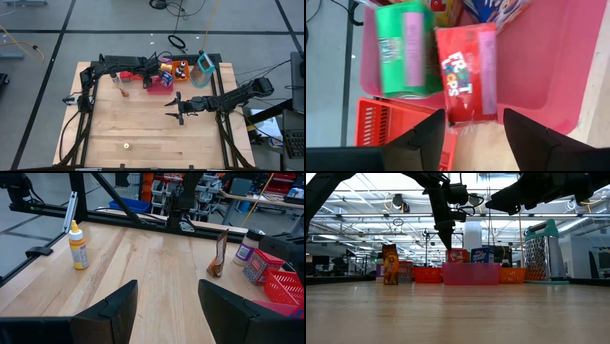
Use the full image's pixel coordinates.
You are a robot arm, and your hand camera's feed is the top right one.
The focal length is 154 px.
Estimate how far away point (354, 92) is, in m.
1.386
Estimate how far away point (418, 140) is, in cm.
6.4
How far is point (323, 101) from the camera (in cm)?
150.6
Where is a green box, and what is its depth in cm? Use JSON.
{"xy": [403, 49], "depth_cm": 9.6}
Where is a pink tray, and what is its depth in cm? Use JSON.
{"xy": [543, 62], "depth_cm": 19.7}
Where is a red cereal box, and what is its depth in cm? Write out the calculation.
Pixel: (470, 76)
Endpoints: (465, 26), (474, 121)
Apparent size = √((474 − 465)² + (121 − 26)²) = 95 px
True size ≈ 6.1 cm
Distance = focal length × true size / apparent size = 154 × 6.1 / 95 = 9.9 cm
